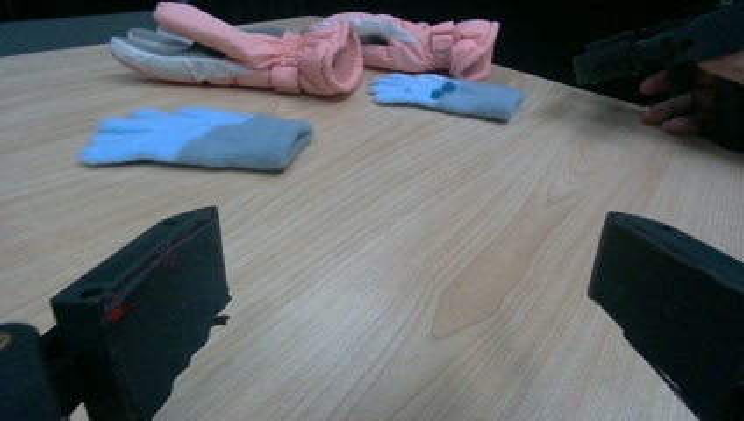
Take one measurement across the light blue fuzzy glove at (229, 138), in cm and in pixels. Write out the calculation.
True size ≈ 13.7 cm
Opposite edges: (96, 134), (308, 141)
Size in the image = √((308 - 96)² + (141 - 134)²) = 212 px
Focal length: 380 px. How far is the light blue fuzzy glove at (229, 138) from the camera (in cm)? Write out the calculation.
Depth = focal length × true size / size in the image = 380 × 13.7 / 212 = 24.6 cm
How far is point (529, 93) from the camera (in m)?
0.39
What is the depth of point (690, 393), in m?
0.07
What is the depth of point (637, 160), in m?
0.29
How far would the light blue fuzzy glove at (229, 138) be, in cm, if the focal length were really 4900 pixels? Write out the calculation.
Depth = focal length × true size / size in the image = 4900 × 13.7 / 212 = 316.7 cm
